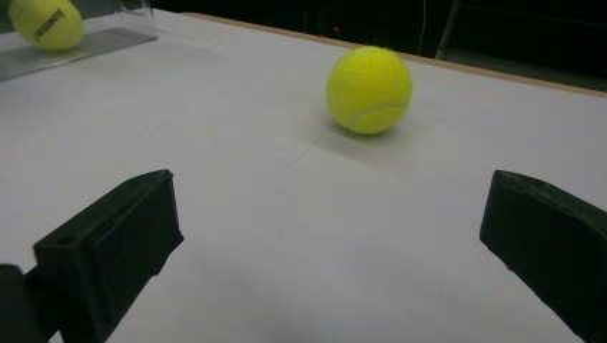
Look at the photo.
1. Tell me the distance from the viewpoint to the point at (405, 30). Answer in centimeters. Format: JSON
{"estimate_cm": 154.3}
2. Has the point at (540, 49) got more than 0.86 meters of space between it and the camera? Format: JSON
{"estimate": true}
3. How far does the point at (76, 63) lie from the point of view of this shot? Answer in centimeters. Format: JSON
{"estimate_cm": 35.6}
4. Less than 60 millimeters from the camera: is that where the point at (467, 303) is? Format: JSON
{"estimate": false}
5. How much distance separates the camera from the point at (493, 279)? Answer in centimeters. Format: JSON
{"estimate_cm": 15.5}
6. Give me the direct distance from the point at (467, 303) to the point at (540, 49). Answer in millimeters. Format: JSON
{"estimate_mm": 1519}
